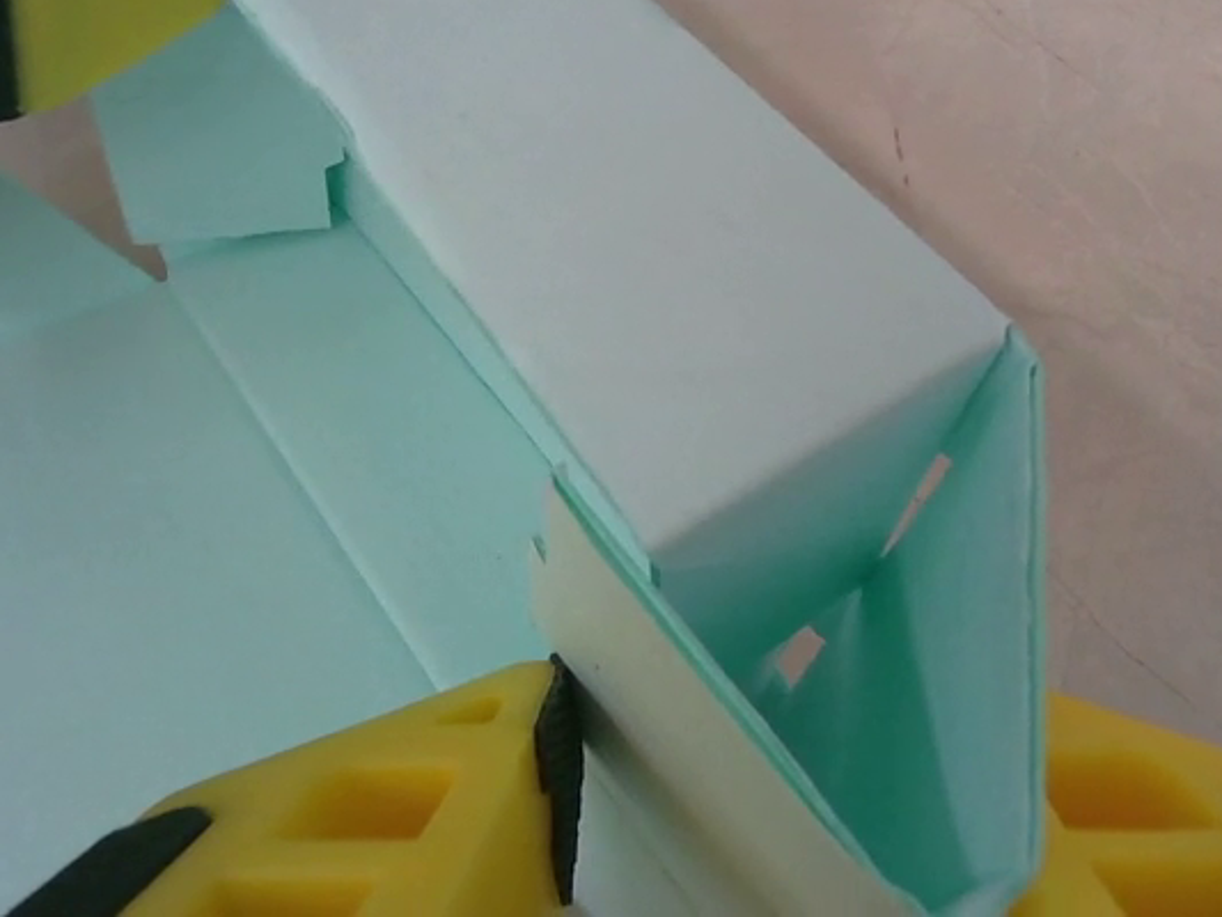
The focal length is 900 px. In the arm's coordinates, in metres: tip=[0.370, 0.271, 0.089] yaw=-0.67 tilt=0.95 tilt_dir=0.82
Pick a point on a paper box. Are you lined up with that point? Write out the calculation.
Paper box: at (496, 246)
Going straight down, the gripper lands at: (691, 767)
Offset right in the image ≈ -0.025 m
Offset up in the image ≈ 0.035 m
Image right, in the arm's axes = (cos(yaw), sin(yaw)) = (cos(-0.67), sin(-0.67)) = (0.784, -0.621)
Image up, in the arm's axes = (-sin(yaw), cos(yaw)) = (0.621, 0.784)
Move = offset right × image right + offset up × image up = -0.025 × (0.784, -0.621) + 0.035 × (0.621, 0.784) = (0.002, 0.043) m
Goal = tip + move = (0.370, 0.271) + (0.002, 0.043) = (0.372, 0.314) m
Length of the move = √(0.002² + 0.043²) = 0.043 m
Lined up (within 0.02 m)? 0.043 ≥ 0.02, so no
